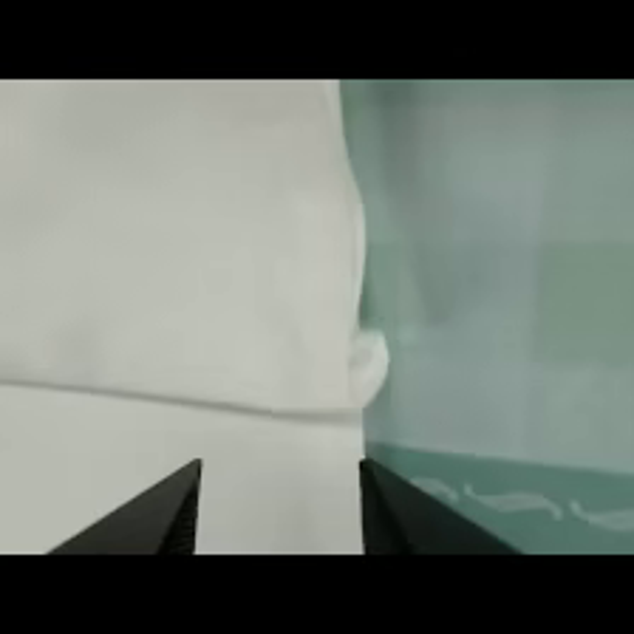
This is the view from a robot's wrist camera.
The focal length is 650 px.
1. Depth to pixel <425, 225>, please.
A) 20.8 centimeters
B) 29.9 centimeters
A)
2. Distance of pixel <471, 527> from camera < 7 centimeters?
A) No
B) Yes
A)
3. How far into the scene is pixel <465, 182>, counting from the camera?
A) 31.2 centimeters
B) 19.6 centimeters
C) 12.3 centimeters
B)
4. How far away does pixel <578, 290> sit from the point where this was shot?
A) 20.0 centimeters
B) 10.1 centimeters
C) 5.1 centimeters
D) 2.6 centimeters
A)
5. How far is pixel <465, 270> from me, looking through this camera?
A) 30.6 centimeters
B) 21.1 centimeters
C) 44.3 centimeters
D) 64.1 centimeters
B)
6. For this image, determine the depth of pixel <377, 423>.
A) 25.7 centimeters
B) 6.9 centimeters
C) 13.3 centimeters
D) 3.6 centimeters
A)
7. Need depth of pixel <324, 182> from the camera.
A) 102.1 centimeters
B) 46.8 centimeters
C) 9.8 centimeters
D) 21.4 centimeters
D)
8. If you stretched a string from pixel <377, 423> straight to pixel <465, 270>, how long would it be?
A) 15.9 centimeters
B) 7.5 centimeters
B)
